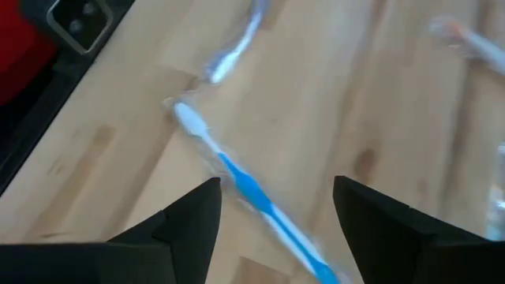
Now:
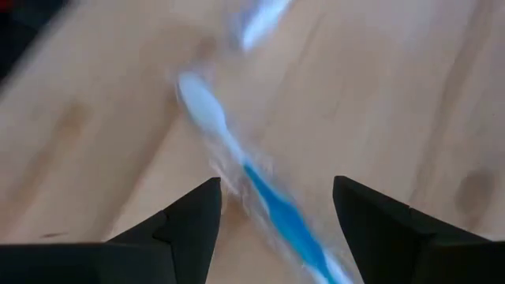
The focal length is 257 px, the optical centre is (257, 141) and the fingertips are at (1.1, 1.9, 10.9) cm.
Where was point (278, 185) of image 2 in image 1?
[243, 166]
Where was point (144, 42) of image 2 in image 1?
[148, 83]
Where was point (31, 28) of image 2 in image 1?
[71, 78]
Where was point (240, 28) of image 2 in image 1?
[212, 69]
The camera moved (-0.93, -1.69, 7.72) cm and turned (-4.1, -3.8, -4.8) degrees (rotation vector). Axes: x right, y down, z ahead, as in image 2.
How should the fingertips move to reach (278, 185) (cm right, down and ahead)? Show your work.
Same point in image 1: (243, 166)
Lens distortion: small
With the camera's turn undone = (243, 166) rotated by (4.1, 3.8, 4.8) degrees = (259, 147)
Disparity in y = 147 - 185 = -38 px
Pixels from centre = 147 - 141 = 6 px
Depth = (focal length × move down - pixels from centre × move ahead) / disparity = (257 × (-1.69) - 6 × 7.72) / (-38) = (-434.33 - 46.32) / (-38) = -480.65 / (-38) = 12.6 cm
Right of the camera = (x - centre x) × depth / focal length = (278 - 257) × 12.6 / 257 = 1.0 cm
Down from the camera = (y - centre y) × depth / focal length = (185 - 141) × 12.6 / 257 = 2.2 cm
Offset = (right, down, depth) - fingertips = (1.0, 2.2, 12.6) - (1.1, 1.9, 10.9) = (-0.1, 0.3, 1.7) cm
Is that point where the fingertips would close? maybe
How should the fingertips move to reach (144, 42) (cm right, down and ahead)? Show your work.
Same point in image 1: (148, 83)
Lens distortion: small
With the camera's turn undone = (148, 83) rotated by (4.1, 3.8, 4.8) degrees = (172, 57)
Disparity in x = 172 - 144 = 28 px
Pixels from centre = 172 - 257 = -85 px
Depth = (focal length × move right - pixels from centre × move ahead) / disparity = (257 × (-0.93) - (-85) × 7.72) / 28 = (-239.01 - (-656.2)) / 28 = 417.19 / 28 = 14.9 cm
Right of the camera ≈ -6.7 cm
Down from the camera ≈ -5.8 cm
Offset = (right, down, depth) - fingertips = (-6.7, -5.8, 14.9) - (1.1, 1.9, 10.9) = (-7.8, -7.7, 4.0) cm
Is that point where the fingertips would close? no
